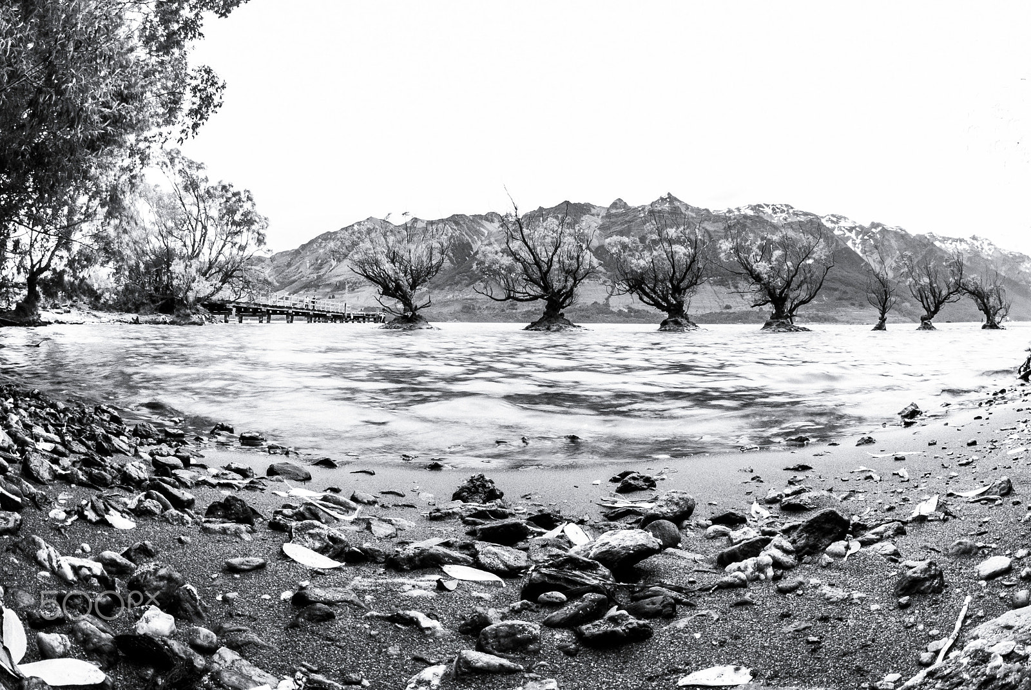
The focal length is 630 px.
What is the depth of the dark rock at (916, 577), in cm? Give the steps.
Edge pixels: (894, 588), (944, 583)
Real size ≈ 18.5 cm
Size in the image = √((944 - 894)² + (588 - 583)²) = 50 px
Distance = focal length × real size / size in the image = 630 × 18.5 / 50 = 233.1 cm
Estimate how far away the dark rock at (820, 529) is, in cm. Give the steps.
Edge pixels: (794, 549), (848, 518)
Real size ≈ 29.8 cm
Size in the image = √((848 - 794)² + (549 - 518)²) = 62 px
Distance = focal length × real size / size in the image = 630 × 29.8 / 62 = 302.8 cm
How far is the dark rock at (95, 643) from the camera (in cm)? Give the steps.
Edge pixels: (73, 625), (117, 658)
Real size ≈ 16.4 cm
Size in the image = √((117 - 73)² + (658 - 625)²) = 55 px
Distance = focal length × real size / size in the image = 630 × 16.4 / 55 = 187.9 cm
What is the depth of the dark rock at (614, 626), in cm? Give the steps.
Edge pixels: (578, 636), (648, 623)
Real size ≈ 24.6 cm
Size in the image = √((648 - 578)² + (636 - 623)²) = 71 px
Distance = focal length × real size / size in the image = 630 × 24.6 / 71 = 218.3 cm
